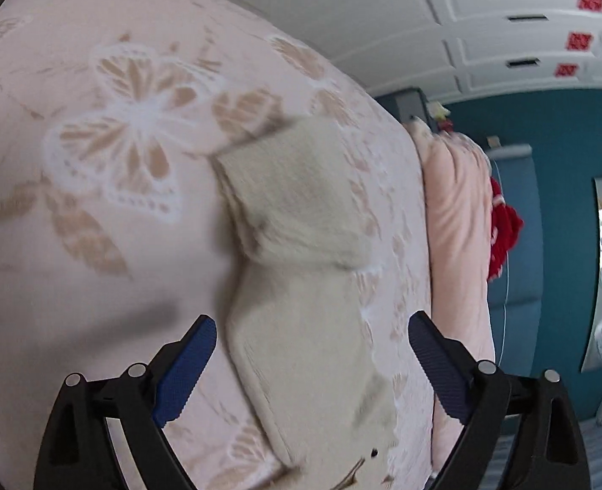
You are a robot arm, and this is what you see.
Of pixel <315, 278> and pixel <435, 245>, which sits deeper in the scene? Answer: Pixel <435, 245>
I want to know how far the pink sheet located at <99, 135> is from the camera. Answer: Roughly 3.6 inches
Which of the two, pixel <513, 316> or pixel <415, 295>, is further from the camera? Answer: Pixel <513, 316>
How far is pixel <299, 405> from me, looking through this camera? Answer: Roughly 7.8 inches
